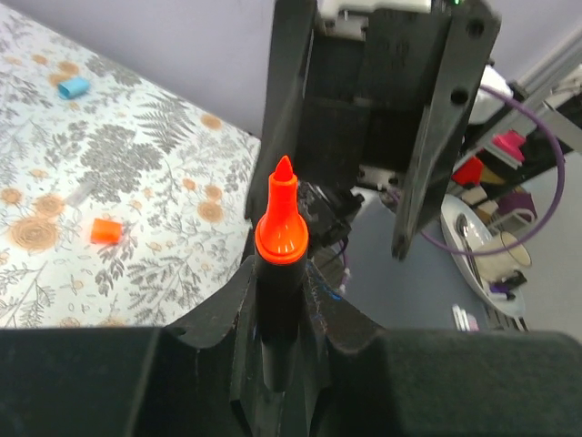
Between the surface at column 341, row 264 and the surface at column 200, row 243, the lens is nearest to the surface at column 200, row 243.
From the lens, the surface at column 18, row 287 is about 34.9 centimeters away.
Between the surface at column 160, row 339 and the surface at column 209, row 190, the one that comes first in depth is the surface at column 160, row 339.
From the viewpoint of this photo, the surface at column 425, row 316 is 63.0 centimeters away.
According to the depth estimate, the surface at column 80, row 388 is 3.0 centimeters from the camera.
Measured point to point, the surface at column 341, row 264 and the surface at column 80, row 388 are 57.8 centimeters apart.
